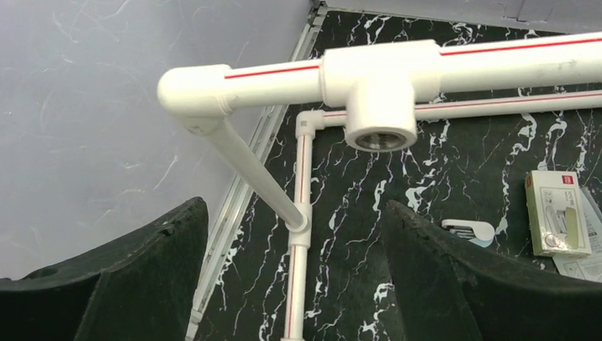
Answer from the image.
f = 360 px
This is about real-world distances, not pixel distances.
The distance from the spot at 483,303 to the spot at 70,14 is 16in.
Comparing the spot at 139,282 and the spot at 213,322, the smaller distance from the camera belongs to the spot at 139,282.
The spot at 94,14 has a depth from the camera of 14in.
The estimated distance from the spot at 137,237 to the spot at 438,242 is 3in.
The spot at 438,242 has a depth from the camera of 4in.
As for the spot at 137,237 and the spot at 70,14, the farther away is the spot at 70,14.
